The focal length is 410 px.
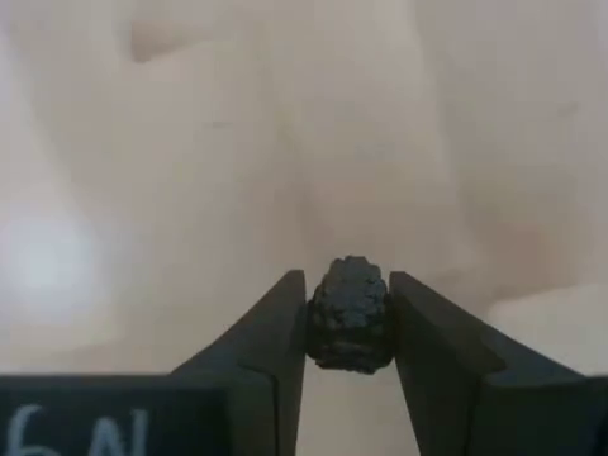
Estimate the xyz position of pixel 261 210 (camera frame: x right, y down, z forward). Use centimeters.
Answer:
(-1.5, -0.6, 15.0)

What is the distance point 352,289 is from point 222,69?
8.9 cm

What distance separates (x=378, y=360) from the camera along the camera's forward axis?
0.10 metres

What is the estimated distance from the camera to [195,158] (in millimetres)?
150

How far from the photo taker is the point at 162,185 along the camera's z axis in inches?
6.12

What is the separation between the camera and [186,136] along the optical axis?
149 mm

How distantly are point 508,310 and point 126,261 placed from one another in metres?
0.14

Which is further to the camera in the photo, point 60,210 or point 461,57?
point 60,210

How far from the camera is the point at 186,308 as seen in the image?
0.17 meters

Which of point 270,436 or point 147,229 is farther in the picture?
point 147,229

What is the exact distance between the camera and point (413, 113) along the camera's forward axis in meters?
0.13

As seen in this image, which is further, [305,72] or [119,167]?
[119,167]

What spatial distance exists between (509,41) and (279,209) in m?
0.09

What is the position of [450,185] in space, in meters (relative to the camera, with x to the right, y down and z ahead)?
(0.048, -0.014, 0.134)

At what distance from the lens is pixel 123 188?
0.16 meters

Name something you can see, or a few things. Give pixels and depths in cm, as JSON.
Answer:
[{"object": "dark bumpy berry", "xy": [348, 304], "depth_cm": 10.0}]

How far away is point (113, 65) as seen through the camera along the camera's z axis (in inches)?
5.85

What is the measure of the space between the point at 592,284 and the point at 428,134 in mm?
73
